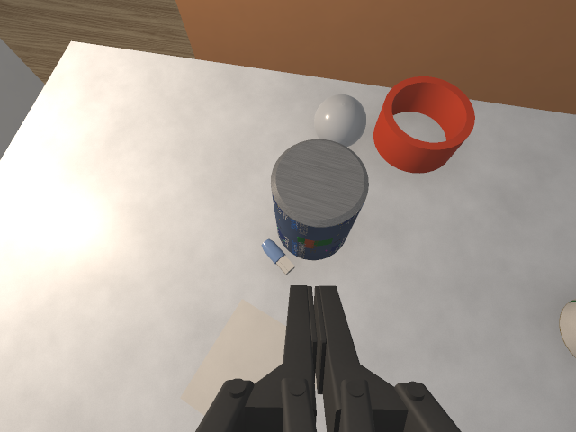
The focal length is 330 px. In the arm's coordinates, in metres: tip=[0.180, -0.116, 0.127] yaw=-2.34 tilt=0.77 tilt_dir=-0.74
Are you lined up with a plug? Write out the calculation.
Plug: pixel (277, 256)
Where the gripper would land if it went straight down: (301, 329)
Gap right in the image: about -0.024 m
Gap up in the image: about 0.067 m
Image right, in the arm's axes = (cos(yaw), sin(yaw)) = (cos(-2.34), sin(-2.34)) = (-0.696, -0.718)
Image up, in the arm's axes = (-sin(yaw), cos(yaw)) = (0.718, -0.696)
Move = gap right * image right + gap up * image up = -0.024 * (-0.696, -0.718) + 0.067 * (0.718, -0.696) = (0.065, -0.029) m
Goal = tip + move = (0.180, -0.116) + (0.065, -0.029) = (0.245, -0.145) m
Length of the move = sqrt(0.065^2 + (-0.029)^2) = 0.071 m
Lined up (within 0.02 m)? 0.071 >= 0.02, so no
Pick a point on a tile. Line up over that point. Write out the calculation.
Tile: pixel (238, 355)
Where the gripper would land if it went straight down: (301, 329)
Gap right in the image: about -0.058 m
Gap up in the image: about -0.023 m
Image right, in the arm's axes = (cos(yaw), sin(yaw)) = (cos(-2.34), sin(-2.34)) = (-0.696, -0.718)
Image up, in the arm's axes = (-sin(yaw), cos(yaw)) = (0.718, -0.696)
Move = gap right * image right + gap up * image up = -0.058 * (-0.696, -0.718) + (-0.023) * (0.718, -0.696) = (0.024, 0.058) m
Goal = tip + move = (0.180, -0.116) + (0.024, 0.058) = (0.204, -0.058) m
Length of the move = sqrt(0.024^2 + 0.058^2) = 0.063 m
Lined up before moving (within 0.02 m)? 0.063 >= 0.02, so no
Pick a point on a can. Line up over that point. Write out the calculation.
Can: pixel (317, 196)
Where the gripper would land if it went straight down: (301, 329)
Gap right in the image: about 0.008 m
Gap up in the image: about 0.088 m
Image right, in the arm's axes = (cos(yaw), sin(yaw)) = (cos(-2.34), sin(-2.34)) = (-0.696, -0.718)
Image up, in the arm's axes = (-sin(yaw), cos(yaw)) = (0.718, -0.696)
Move = gap right * image right + gap up * image up = 0.008 * (-0.696, -0.718) + 0.088 * (0.718, -0.696) = (0.058, -0.067) m
Goal = tip + move = (0.180, -0.116) + (0.058, -0.067) = (0.238, -0.183) m
Length of the move = sqrt(0.058^2 + (-0.067)^2) = 0.089 m
Lined up before moving (within 0.02 m)? 0.089 >= 0.02, so no
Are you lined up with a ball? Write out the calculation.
Ball: pixel (340, 120)
Where the gripper would land if it went straight down: (301, 329)
Gap right in the image: about 0.037 m
Gap up in the image: about 0.199 m
Image right, in the arm's axes = (cos(yaw), sin(yaw)) = (cos(-2.34), sin(-2.34)) = (-0.696, -0.718)
Image up, in the arm's axes = (-sin(yaw), cos(yaw)) = (0.718, -0.696)
Move = gap right * image right + gap up * image up = 0.037 * (-0.696, -0.718) + 0.199 * (0.718, -0.696) = (0.117, -0.165) m
Goal = tip + move = (0.180, -0.116) + (0.117, -0.165) = (0.297, -0.281) m
Length of the move = sqrt(0.117^2 + (-0.165)^2) = 0.202 m
Lined up (within 0.02 m)? 0.202 >= 0.02, so no
